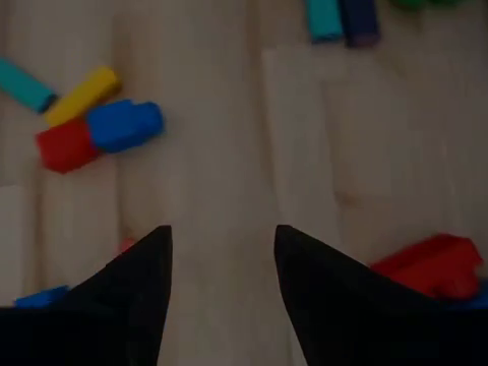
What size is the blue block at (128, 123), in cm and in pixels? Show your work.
Real size ≈ 5.9 cm
Edges: (91, 134), (160, 114)
Size in pixels = √((160 - 91)² + (134 - 114)²) = 72 px
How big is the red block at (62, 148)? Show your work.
Real size ≈ 4.5 cm
Edges: (42, 158), (90, 136)
Size in pixels = √((90 - 42)² + (158 - 136)²) = 53 px
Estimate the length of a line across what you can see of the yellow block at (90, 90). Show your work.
Real size ≈ 7.6 cm
Edges: (47, 121), (115, 73)
Size in pixels = √((115 - 47)² + (121 - 73)²) = 83 px
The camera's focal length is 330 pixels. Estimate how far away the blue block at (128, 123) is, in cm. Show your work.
Depth = focal length × real size / size in pixels = 330 × 5.9 / 72 = 27.0 cm
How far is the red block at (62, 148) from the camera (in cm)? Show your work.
Depth = focal length × real size / size in pixels = 330 × 4.5 / 53 = 28.0 cm
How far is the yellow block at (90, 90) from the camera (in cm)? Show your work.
Depth = focal length × real size / size in pixels = 330 × 7.6 / 83 = 30.2 cm
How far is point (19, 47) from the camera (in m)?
0.332
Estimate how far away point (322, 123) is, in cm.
28.1
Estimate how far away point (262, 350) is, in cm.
26.0
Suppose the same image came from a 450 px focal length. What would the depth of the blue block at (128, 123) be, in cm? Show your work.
Depth = focal length × real size / size in pixels = 450 × 5.9 / 72 = 36.9 cm
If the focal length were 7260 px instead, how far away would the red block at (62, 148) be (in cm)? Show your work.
Depth = focal length × real size / size in pixels = 7260 × 4.5 / 53 = 616.4 cm
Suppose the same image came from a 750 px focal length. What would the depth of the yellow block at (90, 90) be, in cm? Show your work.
Depth = focal length × real size / size in pixels = 750 × 7.6 / 83 = 68.7 cm
